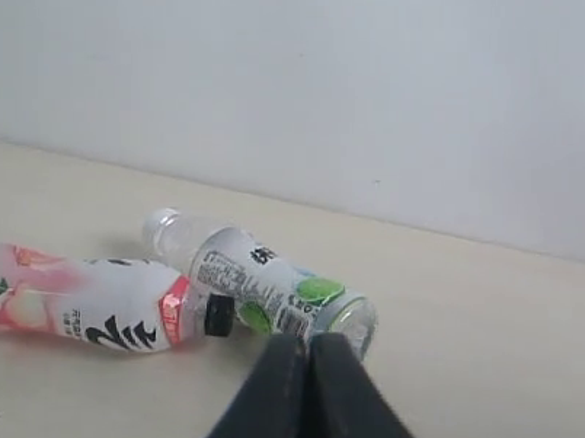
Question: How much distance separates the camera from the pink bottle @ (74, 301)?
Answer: 515 mm

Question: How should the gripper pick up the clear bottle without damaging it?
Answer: Close the jaws gently around its middle, since thin plastic can crumple if squeezed hard.

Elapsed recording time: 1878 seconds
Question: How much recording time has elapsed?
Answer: The elapsed recording time is 1878 seconds.

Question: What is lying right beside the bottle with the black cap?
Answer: A clear bottle with a white and green label is lying next to it.

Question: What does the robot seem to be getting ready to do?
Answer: Possibly picking up a bottle

